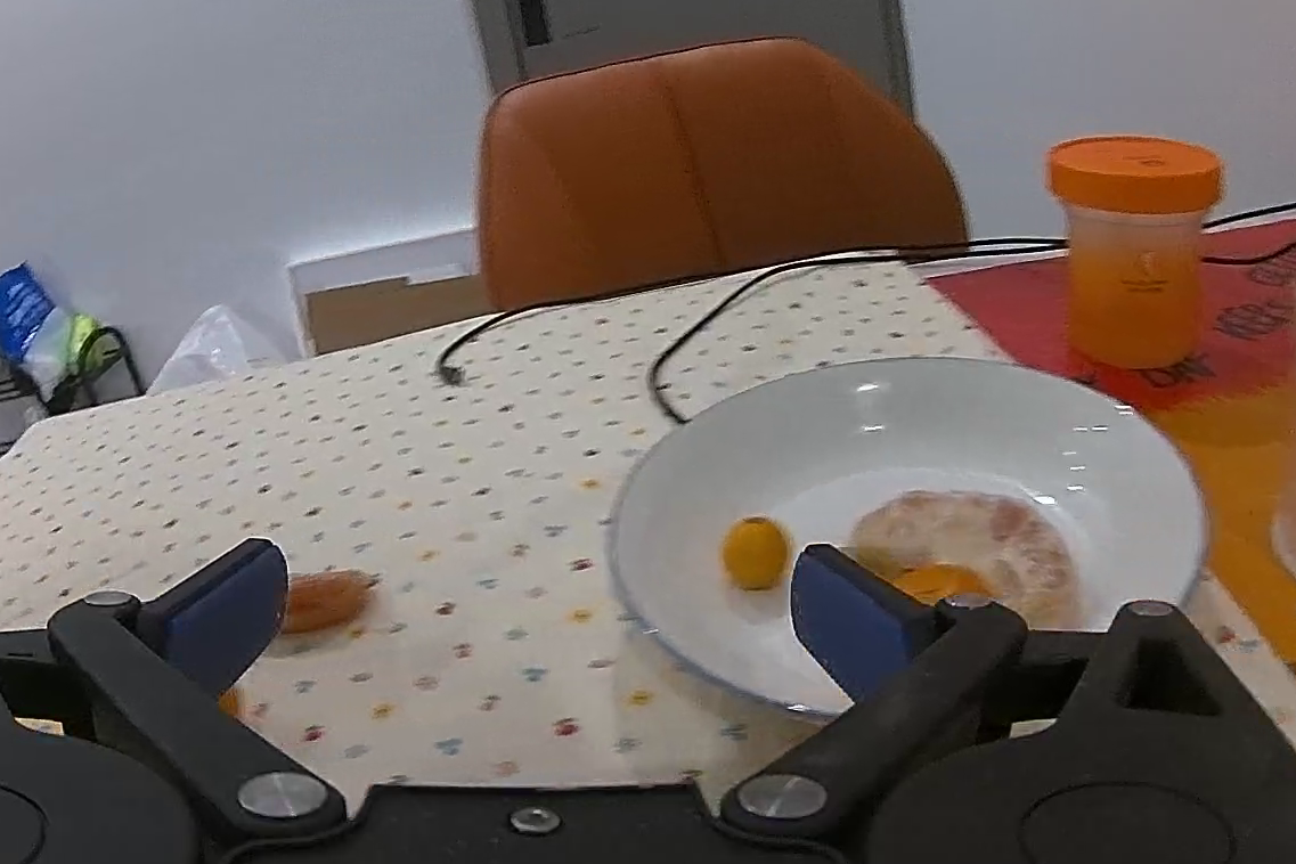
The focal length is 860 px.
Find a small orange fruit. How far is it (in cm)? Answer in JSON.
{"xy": [754, 553], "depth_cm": 28.7}
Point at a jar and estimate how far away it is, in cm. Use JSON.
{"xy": [1133, 262], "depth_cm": 35.4}
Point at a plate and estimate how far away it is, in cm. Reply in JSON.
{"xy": [968, 416], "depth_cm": 32.8}
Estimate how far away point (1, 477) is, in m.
0.550
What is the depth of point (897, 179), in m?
0.755
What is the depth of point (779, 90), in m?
0.779
